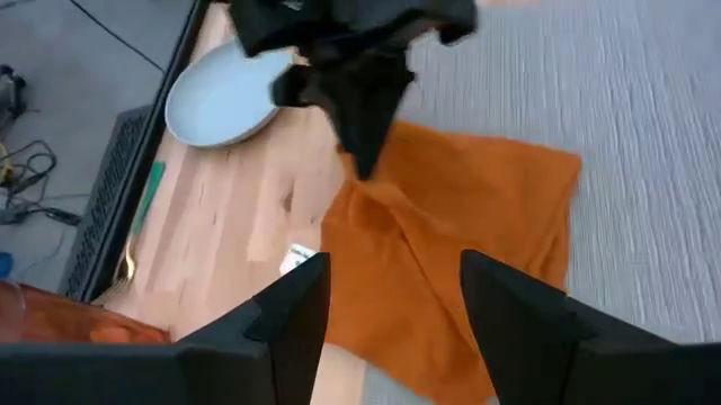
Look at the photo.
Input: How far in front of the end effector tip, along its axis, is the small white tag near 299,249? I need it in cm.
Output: 25.6 cm
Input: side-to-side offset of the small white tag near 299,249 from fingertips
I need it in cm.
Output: 8.0 cm to the left
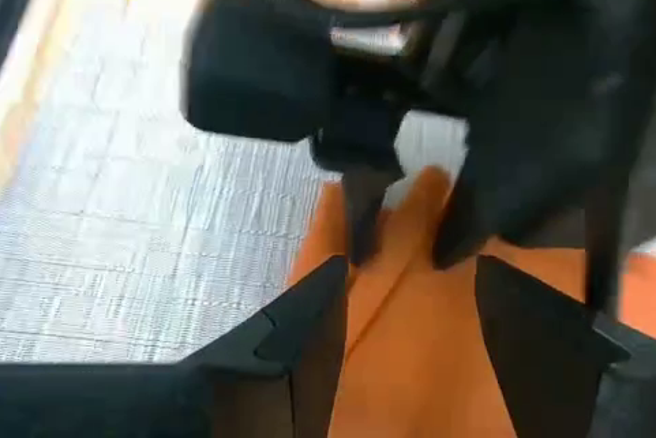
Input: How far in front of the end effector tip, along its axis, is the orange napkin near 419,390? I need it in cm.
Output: 5.4 cm
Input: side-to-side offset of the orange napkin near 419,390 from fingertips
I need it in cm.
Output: 1.1 cm to the right
